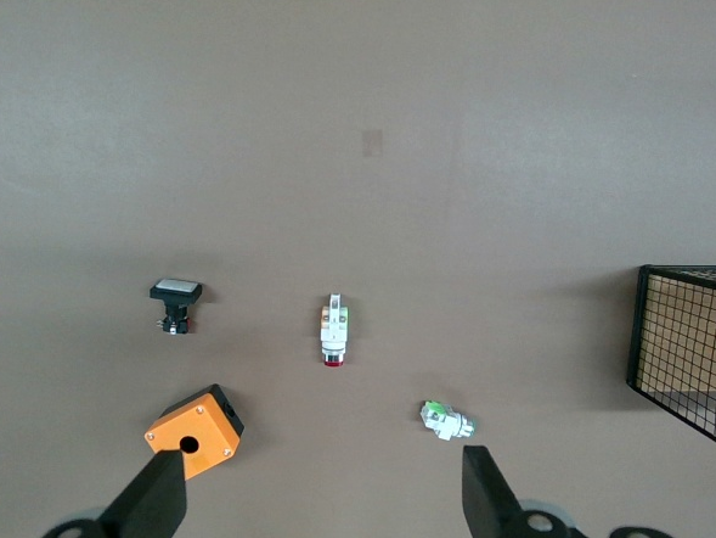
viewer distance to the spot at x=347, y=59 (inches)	21
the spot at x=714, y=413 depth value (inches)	18
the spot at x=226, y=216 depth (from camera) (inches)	22
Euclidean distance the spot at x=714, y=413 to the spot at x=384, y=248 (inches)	15
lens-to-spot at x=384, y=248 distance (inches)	22
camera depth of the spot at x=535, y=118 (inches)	21
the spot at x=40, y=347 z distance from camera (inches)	22
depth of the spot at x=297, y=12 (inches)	20
